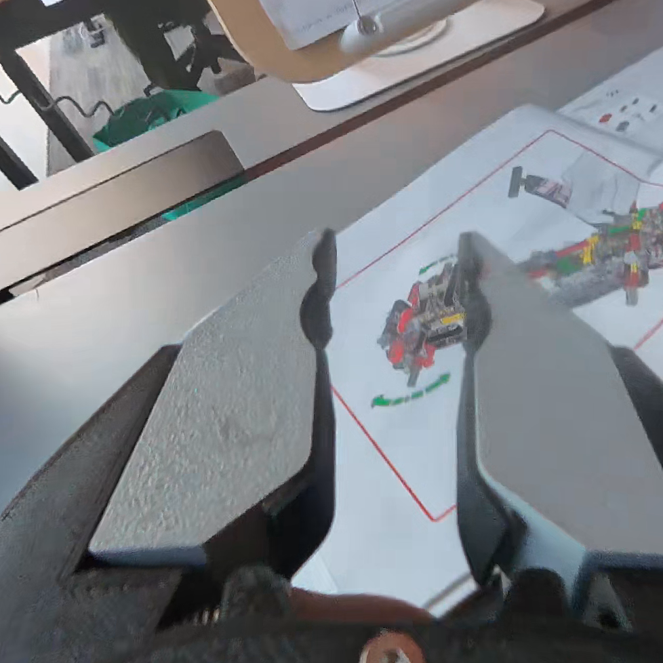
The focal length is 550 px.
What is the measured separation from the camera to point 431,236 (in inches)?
11.22

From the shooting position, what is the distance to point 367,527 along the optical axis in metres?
0.198

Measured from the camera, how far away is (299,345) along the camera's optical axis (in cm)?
9.5

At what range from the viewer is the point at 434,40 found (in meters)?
0.460

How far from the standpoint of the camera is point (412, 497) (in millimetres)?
199

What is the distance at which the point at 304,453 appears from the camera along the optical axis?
0.254ft

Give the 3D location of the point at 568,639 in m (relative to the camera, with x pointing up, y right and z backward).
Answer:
(-0.029, 0.023, -0.052)

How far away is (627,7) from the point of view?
0.393m

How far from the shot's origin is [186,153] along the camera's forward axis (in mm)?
473

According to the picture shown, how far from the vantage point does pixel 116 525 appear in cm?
7.2

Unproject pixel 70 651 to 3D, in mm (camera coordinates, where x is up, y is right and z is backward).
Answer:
(-31, -25, -61)

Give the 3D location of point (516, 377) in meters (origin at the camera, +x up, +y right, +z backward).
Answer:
(-0.007, 0.030, -0.085)
